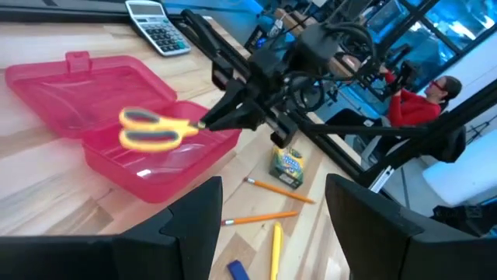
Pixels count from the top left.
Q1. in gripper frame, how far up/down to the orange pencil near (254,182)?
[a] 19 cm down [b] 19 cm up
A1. [a] 19 cm down

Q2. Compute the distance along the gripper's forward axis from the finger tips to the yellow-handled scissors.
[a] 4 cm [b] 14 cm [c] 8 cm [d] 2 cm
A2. [b] 14 cm

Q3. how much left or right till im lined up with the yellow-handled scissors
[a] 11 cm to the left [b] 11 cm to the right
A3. [a] 11 cm to the left

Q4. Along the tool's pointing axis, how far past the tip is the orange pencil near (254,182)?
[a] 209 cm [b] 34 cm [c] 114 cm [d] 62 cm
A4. [b] 34 cm

